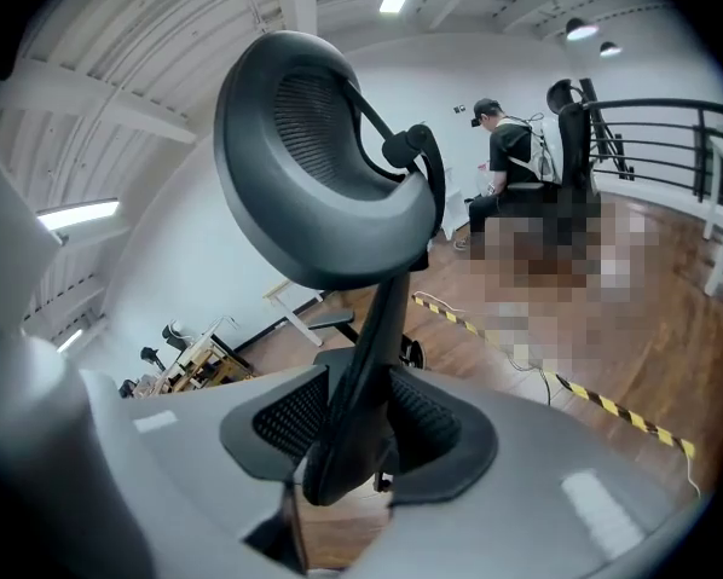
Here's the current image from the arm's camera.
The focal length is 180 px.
How far away does the surface at 247,297 sit from the point where this was shot? 7.5 feet
Depth to the surface at 235,271, please. 6.9 feet
Could you figure out which of the surface at 221,191 and the surface at 429,312 is farther away? the surface at 221,191
I need the actual distance from the surface at 235,271 to the surface at 440,331, not the on-screen one. 8.0 feet
